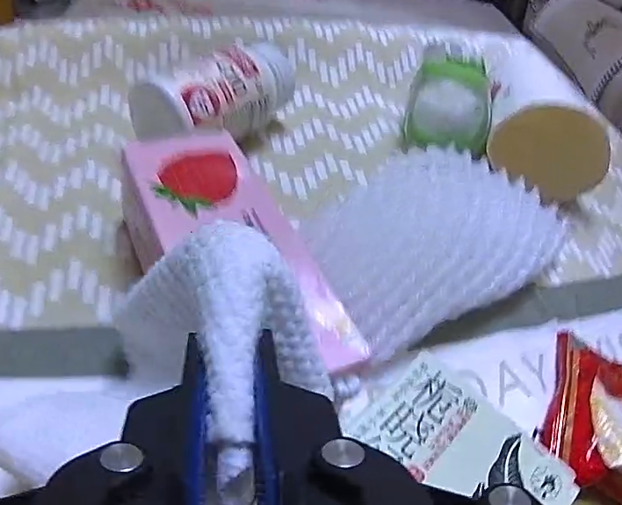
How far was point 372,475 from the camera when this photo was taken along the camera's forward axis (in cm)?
7.4

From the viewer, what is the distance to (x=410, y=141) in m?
0.302

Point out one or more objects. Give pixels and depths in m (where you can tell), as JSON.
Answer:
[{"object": "toppled white bottle", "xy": [217, 96], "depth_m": 0.240}, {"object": "green-capped tub", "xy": [445, 104], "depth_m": 0.284}, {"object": "white waffle-weave cloth", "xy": [226, 311], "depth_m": 0.113}, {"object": "long pink carton", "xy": [199, 197], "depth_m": 0.193}, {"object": "white foam net sleeve", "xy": [437, 241]}, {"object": "paper cup", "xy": [551, 153], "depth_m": 0.274}]

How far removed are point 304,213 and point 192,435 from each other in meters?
0.177

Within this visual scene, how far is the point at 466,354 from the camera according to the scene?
0.213 metres

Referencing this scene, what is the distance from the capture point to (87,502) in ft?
0.208

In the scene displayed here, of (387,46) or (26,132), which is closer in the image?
(26,132)

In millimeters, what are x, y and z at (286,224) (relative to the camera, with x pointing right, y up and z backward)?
(-9, 10, -192)

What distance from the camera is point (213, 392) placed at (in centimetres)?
9.9

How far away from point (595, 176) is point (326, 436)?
0.266 meters

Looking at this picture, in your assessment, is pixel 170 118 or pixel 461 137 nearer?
pixel 170 118

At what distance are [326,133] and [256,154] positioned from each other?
0.049 m

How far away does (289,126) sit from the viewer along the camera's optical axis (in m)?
0.302

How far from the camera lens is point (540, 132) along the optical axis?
10.56 inches

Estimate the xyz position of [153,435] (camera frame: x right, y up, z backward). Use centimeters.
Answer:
(-2.5, -3.0, -8.2)

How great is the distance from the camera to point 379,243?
0.685 ft

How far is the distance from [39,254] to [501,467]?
0.193 m

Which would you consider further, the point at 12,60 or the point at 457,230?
the point at 12,60
